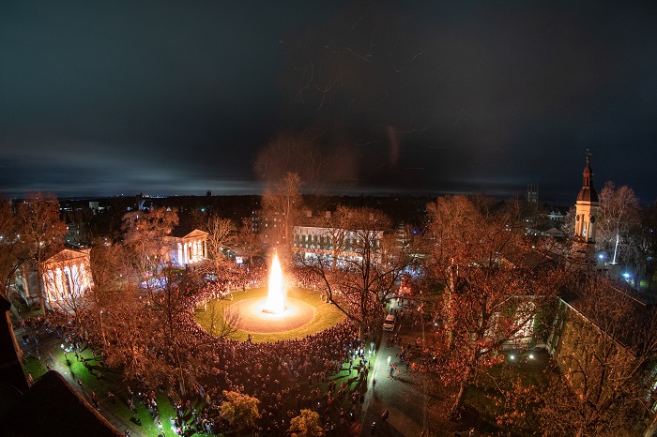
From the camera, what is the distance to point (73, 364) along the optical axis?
20859mm

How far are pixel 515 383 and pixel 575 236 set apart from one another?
51.6ft

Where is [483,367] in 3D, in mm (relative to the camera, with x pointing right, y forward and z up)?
(8406, 18250, -8051)

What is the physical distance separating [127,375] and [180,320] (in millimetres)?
5336

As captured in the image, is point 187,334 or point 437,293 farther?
point 437,293

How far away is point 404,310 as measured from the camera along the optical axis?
103ft

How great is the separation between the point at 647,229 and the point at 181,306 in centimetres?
4906

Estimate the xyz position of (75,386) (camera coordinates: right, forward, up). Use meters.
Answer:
(-13.97, 18.62, -9.30)

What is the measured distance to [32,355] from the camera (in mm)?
21547

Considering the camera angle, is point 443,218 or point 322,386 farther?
point 443,218

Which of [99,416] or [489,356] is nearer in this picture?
[99,416]

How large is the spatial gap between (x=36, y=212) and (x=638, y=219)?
59139 mm

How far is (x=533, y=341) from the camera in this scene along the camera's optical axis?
76.2 feet

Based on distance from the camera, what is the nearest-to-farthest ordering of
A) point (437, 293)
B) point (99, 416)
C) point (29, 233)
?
point (99, 416) → point (29, 233) → point (437, 293)

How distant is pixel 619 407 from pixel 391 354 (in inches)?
509

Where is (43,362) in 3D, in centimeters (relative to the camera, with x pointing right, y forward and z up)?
(-1775, 2102, -898)

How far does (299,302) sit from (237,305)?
5.85 meters

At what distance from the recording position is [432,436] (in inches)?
581

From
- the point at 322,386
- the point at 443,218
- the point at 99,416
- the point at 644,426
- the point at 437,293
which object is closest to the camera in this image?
the point at 99,416

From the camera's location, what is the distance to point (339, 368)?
20.2 m

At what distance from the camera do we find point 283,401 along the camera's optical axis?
16.8 m

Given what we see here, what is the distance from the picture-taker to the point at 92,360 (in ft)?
70.2

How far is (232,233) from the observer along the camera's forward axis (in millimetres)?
60875
